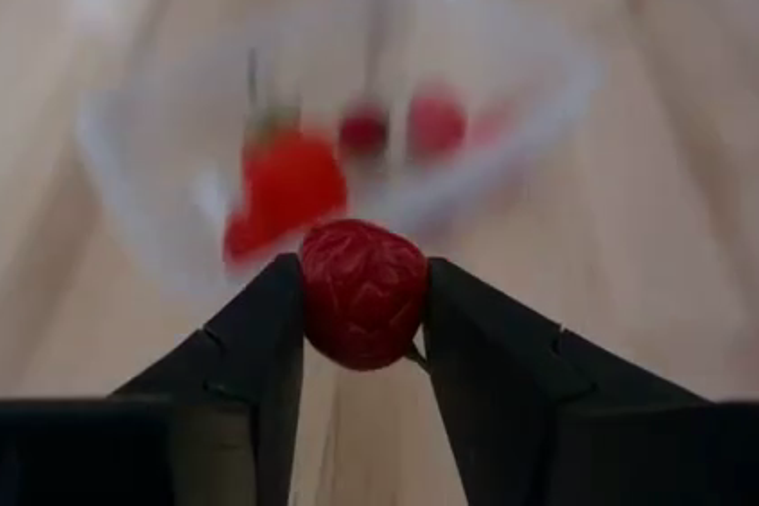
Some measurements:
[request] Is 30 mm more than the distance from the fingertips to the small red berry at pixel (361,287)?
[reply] Yep
